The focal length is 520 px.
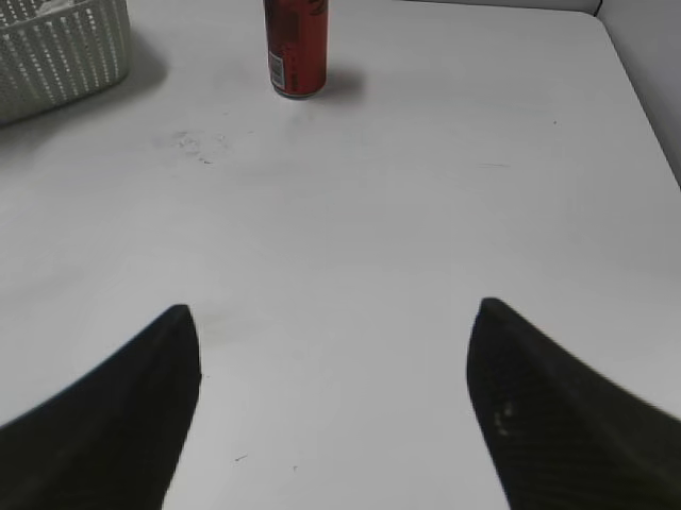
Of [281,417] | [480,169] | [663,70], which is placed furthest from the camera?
[663,70]

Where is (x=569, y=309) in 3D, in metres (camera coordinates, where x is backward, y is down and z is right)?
(-0.363, 0.051, 0.157)

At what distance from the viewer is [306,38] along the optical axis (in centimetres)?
45.9

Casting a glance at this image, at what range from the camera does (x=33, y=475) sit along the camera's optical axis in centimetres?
6.1

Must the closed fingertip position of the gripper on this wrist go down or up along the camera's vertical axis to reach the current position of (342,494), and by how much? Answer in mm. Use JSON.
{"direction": "down", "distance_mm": 117}

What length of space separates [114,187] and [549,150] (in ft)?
1.22

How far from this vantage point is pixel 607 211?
420 mm

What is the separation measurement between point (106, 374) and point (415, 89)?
472 mm

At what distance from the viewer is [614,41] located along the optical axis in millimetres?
586

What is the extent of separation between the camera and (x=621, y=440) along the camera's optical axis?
68 millimetres

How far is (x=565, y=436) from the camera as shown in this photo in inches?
3.05

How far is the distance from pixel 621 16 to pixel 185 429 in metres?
0.64

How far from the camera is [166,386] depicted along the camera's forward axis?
3.89 inches

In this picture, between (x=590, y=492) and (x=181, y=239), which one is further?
(x=181, y=239)

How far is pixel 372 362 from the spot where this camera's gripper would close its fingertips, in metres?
0.22

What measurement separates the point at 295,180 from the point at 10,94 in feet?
0.82

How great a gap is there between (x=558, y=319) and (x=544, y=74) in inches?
11.27

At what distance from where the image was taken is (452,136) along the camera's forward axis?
0.47 meters

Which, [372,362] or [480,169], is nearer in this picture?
[372,362]

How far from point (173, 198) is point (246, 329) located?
5.39 inches

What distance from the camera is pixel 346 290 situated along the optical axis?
1.211 ft

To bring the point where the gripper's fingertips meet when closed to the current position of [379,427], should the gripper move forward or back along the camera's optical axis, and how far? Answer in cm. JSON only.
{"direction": "forward", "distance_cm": 19.0}

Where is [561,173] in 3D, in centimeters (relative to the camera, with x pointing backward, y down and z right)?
(-44.5, -5.3, 18.5)

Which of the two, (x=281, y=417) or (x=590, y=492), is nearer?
(x=590, y=492)

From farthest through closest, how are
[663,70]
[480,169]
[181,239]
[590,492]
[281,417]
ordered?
1. [663,70]
2. [480,169]
3. [181,239]
4. [281,417]
5. [590,492]

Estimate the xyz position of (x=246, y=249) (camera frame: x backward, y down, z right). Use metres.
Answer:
(-0.390, 0.010, -0.072)

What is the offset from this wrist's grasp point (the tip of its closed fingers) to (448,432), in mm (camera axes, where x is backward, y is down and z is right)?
(-189, 91, 64)
